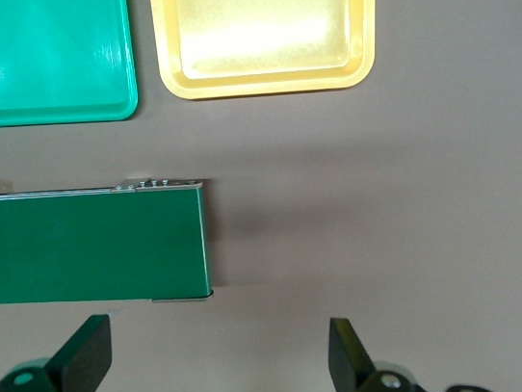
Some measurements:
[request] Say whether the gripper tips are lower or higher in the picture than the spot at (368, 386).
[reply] In the picture, the gripper tips appear higher than the spot at (368, 386).
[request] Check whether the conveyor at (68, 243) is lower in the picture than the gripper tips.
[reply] Nope.
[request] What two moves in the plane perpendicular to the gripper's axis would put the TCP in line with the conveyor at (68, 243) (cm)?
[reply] The in-plane displacement from the gripper axis to the conveyor at (68, 243) amounts to 22.1cm left and 4.5cm down.
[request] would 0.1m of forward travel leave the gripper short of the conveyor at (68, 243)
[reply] Yep.
